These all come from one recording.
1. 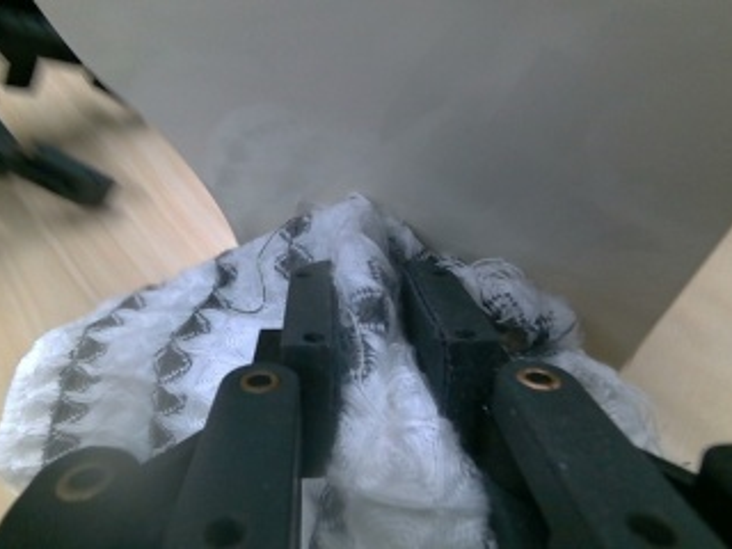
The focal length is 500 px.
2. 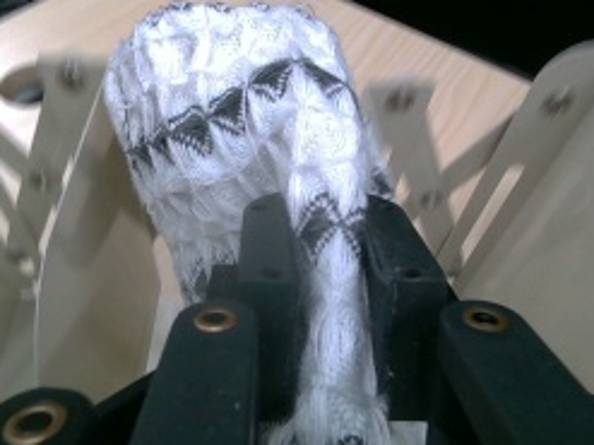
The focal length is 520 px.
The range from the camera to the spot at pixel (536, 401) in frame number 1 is 7 cm.
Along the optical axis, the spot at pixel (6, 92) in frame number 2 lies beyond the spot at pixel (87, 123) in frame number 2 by 20 cm.
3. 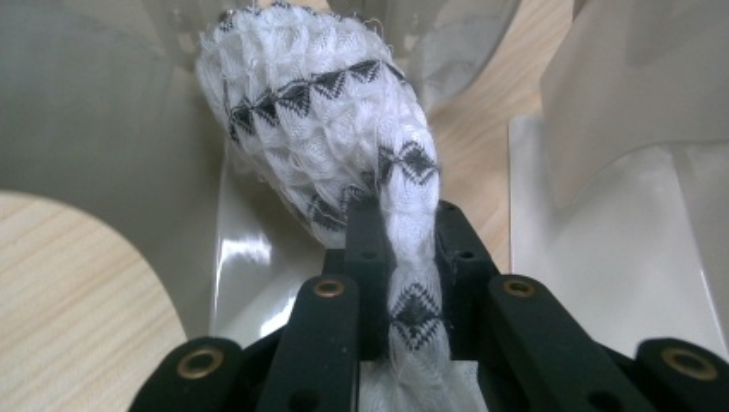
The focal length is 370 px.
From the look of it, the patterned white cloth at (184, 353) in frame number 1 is 10 cm from the camera.
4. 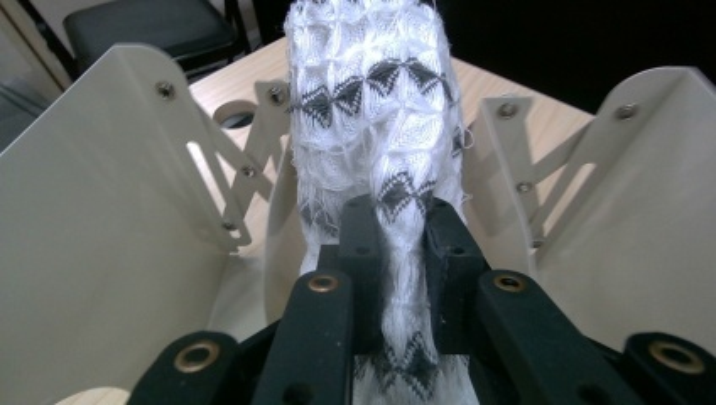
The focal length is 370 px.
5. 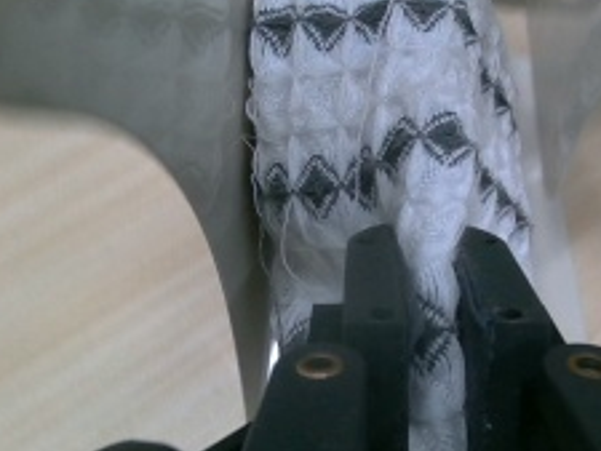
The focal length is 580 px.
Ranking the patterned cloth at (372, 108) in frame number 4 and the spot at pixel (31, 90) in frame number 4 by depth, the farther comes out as the spot at pixel (31, 90) in frame number 4.
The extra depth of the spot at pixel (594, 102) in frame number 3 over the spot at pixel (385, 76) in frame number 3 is 3 cm.
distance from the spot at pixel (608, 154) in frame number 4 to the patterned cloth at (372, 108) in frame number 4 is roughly 14 cm
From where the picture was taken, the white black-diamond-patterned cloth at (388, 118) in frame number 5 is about 10 cm away.
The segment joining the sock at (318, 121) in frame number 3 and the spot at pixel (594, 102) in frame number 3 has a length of 10 cm.
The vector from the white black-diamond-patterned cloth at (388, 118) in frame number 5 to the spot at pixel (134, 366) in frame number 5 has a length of 9 cm.
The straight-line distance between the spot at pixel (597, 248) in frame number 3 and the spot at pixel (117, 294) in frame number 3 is 20 cm.
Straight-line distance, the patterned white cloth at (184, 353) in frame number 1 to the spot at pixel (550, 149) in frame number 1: 9 cm.
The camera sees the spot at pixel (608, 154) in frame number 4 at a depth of 18 cm.
